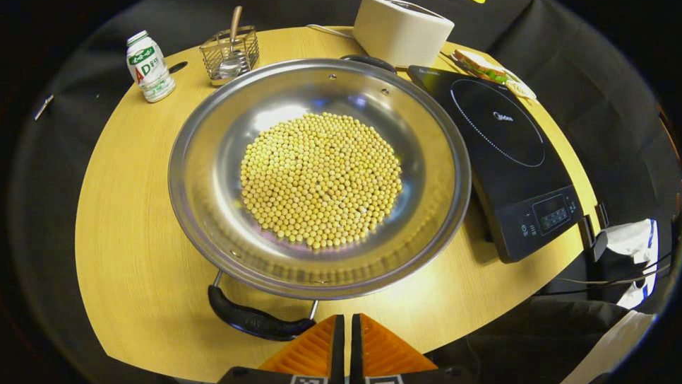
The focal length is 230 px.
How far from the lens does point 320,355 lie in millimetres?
78

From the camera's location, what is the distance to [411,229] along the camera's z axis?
0.194 m

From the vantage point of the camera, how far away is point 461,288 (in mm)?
203

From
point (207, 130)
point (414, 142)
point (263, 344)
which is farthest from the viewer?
point (414, 142)

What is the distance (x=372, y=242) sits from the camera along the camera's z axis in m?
0.199

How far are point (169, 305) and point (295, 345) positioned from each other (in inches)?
7.26

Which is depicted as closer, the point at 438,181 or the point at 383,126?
the point at 438,181

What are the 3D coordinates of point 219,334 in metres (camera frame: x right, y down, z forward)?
(-0.123, 0.151, 0.157)

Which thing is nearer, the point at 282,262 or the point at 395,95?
the point at 282,262

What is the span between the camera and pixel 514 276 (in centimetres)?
21.2

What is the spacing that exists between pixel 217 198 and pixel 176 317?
15.5 centimetres

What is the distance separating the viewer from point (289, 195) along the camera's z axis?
0.217 metres

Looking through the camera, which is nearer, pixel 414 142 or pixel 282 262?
pixel 282 262

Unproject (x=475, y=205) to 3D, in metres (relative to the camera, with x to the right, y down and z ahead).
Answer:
(0.168, 0.015, 0.251)

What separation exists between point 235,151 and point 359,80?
167mm

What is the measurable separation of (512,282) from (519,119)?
0.989 feet

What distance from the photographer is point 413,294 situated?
0.648ft

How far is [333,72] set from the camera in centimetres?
23.5

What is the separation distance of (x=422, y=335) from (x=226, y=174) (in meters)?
0.273

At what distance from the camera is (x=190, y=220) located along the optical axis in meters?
0.146

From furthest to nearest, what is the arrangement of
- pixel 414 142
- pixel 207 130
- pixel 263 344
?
pixel 414 142 > pixel 207 130 > pixel 263 344

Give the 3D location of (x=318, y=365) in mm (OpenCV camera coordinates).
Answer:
(-11, 81, 69)

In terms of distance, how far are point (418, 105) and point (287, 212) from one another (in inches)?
7.42
